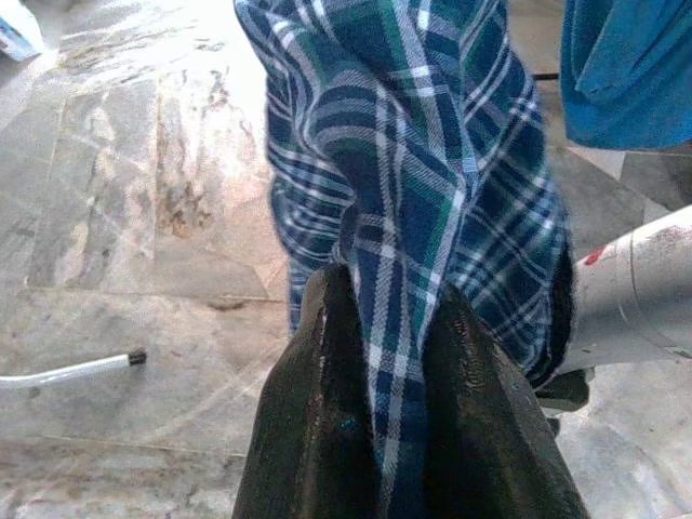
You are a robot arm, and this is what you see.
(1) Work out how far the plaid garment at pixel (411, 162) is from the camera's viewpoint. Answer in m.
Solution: 0.068m.
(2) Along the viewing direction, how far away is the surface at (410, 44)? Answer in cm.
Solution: 7.3cm.
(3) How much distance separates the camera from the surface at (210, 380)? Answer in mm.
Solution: 840mm.
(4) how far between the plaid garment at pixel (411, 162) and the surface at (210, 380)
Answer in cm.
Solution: 85.8cm.
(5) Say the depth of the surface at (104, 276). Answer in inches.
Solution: 38.2in.
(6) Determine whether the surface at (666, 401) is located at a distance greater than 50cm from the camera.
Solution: Yes.
